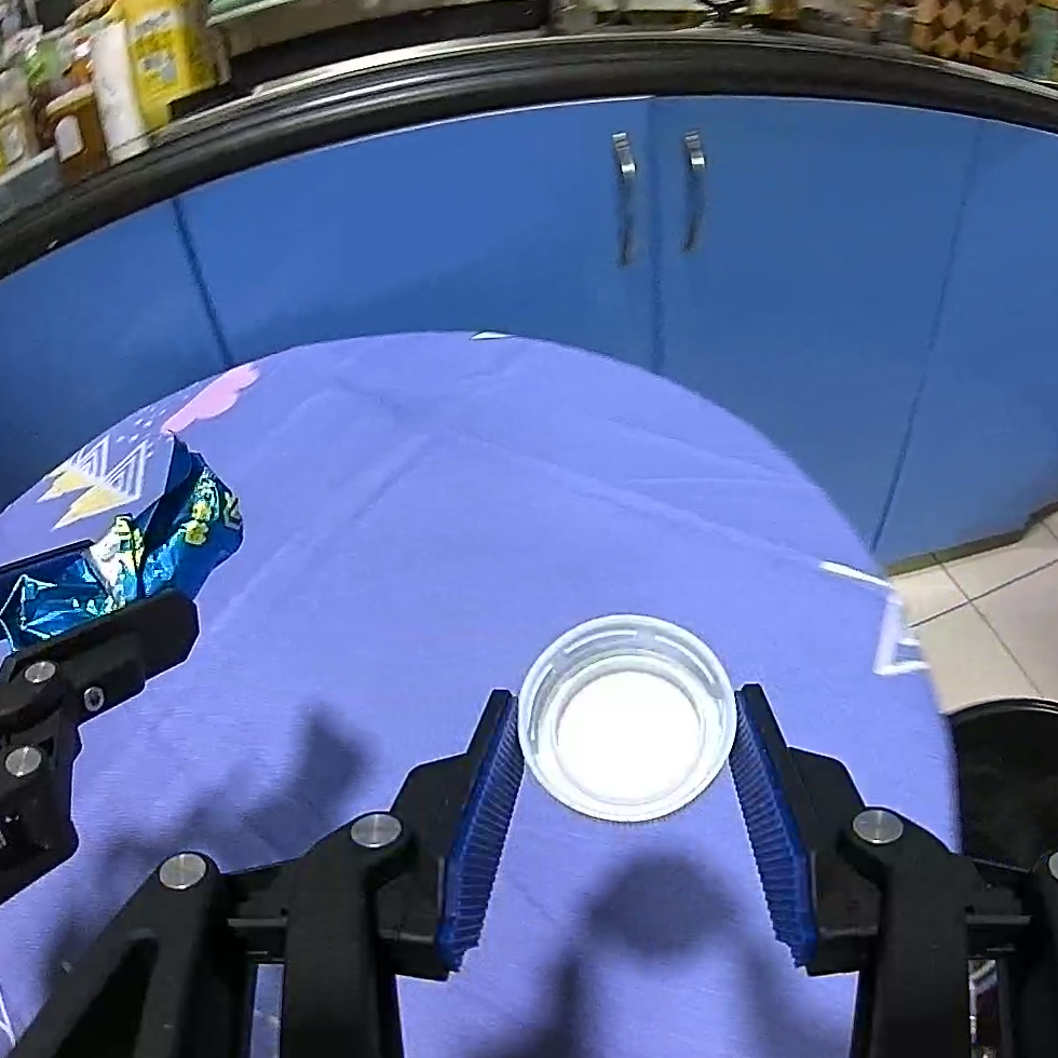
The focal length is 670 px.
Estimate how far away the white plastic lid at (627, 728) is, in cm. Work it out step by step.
Physical span ≈ 3.9 cm
Endpoints: (627, 615), (627, 821)
Span in pixels = 821 - 615 = 206 px
Distance = focal length × physical span / span in pixels = 670 × 3.9 / 206 = 12.7 cm
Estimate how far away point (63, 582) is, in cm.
11.4
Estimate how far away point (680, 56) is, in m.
0.420
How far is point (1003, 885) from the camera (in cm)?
6.6
